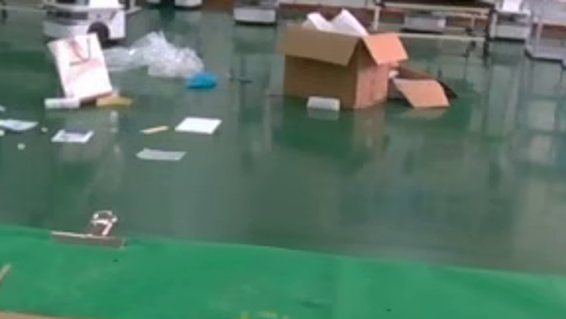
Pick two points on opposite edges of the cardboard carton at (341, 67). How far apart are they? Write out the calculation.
Physical span ≈ 56.7 cm
Edge pixels: (286, 63), (387, 72)
Span in pixels = √((387 - 286)² + (72 - 63)²) = 101 px
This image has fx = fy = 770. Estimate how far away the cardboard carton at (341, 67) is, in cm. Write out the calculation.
Distance = focal length × physical span / span in pixels = 770 × 56.7 / 101 = 432.3 cm
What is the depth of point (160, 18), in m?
6.100
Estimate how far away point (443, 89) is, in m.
4.609
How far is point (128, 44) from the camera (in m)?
5.225
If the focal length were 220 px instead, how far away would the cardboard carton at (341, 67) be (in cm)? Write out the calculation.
Distance = focal length × physical span / span in pixels = 220 × 56.7 / 101 = 123.5 cm
